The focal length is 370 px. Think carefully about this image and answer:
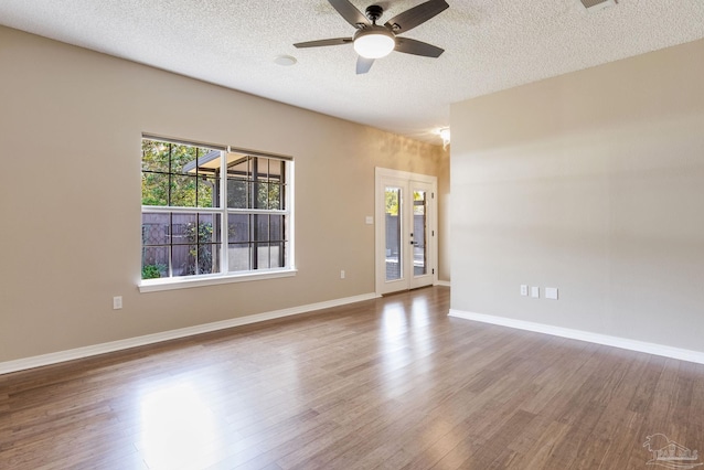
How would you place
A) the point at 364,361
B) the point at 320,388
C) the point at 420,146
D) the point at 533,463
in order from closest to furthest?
the point at 533,463
the point at 320,388
the point at 364,361
the point at 420,146

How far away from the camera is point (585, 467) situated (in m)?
1.81

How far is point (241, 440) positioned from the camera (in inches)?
80.5

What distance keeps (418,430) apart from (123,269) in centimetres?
312

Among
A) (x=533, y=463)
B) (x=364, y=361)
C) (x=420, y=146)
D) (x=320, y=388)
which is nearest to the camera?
(x=533, y=463)

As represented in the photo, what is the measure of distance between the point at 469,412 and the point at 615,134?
3.11 metres

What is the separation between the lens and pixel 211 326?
166 inches

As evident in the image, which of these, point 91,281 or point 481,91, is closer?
point 91,281

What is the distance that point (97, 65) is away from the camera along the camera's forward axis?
3476 millimetres

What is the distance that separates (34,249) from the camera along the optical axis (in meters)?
3.16

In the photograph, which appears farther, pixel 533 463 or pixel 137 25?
pixel 137 25

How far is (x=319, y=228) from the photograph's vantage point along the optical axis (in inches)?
209

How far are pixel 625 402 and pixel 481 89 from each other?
11.4 feet

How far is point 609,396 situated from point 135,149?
181 inches

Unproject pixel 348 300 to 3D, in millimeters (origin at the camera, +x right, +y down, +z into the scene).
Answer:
(-61, 1018, 5702)

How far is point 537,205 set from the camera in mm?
4173

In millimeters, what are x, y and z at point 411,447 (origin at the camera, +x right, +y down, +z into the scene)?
(317, 1142, 1976)

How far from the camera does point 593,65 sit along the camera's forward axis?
3.73 metres

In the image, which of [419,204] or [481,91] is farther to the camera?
[419,204]

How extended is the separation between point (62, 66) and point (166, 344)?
108 inches

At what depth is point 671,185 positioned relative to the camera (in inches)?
131

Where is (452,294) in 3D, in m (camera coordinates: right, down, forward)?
(1.34, 0.79, 4.90)

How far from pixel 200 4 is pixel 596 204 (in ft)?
13.2
